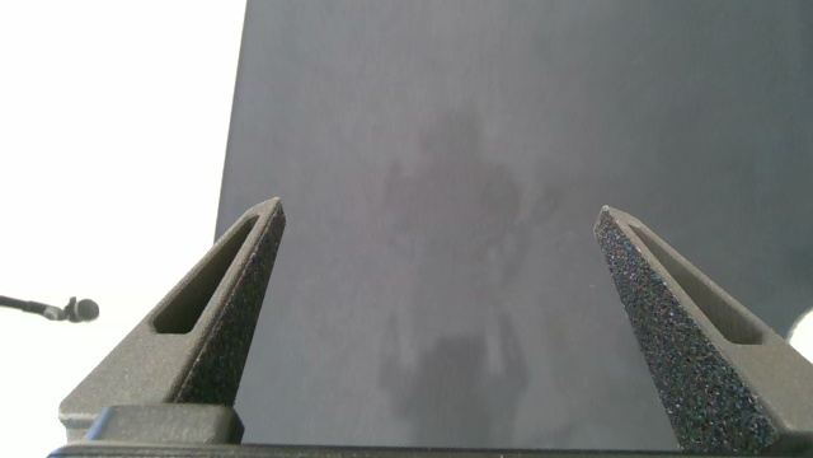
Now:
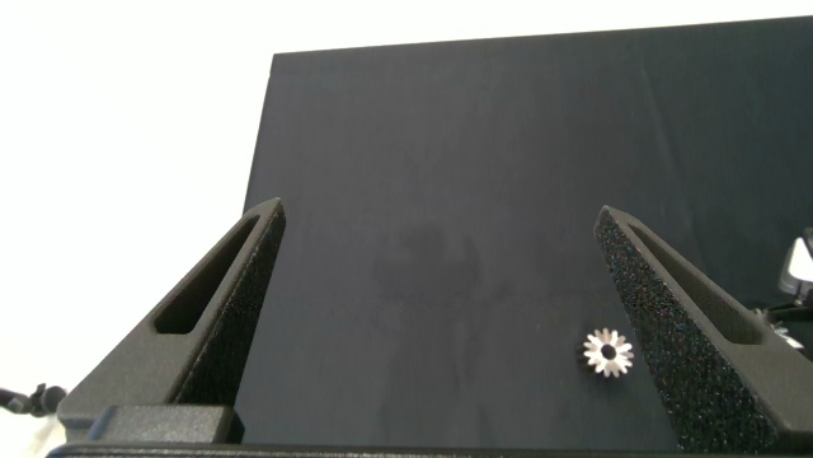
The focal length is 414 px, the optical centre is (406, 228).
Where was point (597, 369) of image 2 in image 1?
hidden
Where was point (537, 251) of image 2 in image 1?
[598, 188]
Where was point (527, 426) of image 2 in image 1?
[569, 406]
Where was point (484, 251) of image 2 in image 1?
[528, 186]
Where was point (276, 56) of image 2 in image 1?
out of view
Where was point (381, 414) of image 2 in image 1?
[394, 382]
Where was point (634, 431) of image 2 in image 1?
hidden
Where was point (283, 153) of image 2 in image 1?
[273, 52]
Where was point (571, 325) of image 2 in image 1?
hidden
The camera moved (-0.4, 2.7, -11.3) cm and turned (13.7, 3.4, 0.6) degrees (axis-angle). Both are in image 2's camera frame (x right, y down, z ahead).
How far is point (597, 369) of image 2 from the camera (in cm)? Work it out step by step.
In image 1: hidden, so can't triangulate
Estimated depth ≈ 44.4 cm
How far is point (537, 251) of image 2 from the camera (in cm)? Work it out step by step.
In image 1: (598, 188)
Lens distortion: small
Corrected for the turn = (598, 188) rotated by (-13.7, -3.4, -0.6) degrees = (570, 285)
Parallax in y = 285 − 251 = 34 px
Pixels from centre = 285 − 228 = 57 px
Depth = (focal length × move down − pixels from centre × move ahead) ÷ parallax = (414 × 2.7 − 57 × (-11.3)) ÷ 34 = (1117.8 − (-644.1)) ÷ 34 = 1761.9 ÷ 34 = 51.8 cm
